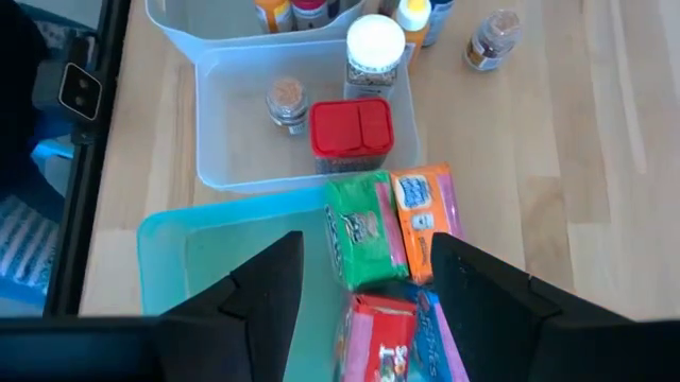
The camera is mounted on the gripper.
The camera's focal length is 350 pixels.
Input: Quick check: is the small spice jar at column 288, row 102 left or right of the hand in the frame?
Output: Left
Input: Which way must the orange carton at column 424, row 216 move, left or right in the image, to line up with the gripper?
Output: Left
Input: Moving the gripper 3 in ahead, are its fingertips left short of the orange carton at column 424, row 216? Yes or no?
Output: Yes
Input: If the gripper moves 4 in straight forward, do its fingertips undershoot the position level with the red-lidded jar at column 351, row 132? Yes or no?
Output: Yes
Input: The gripper should line up with the green tray at column 214, row 255. Does that mean moving down or up in the image?
Output: Down
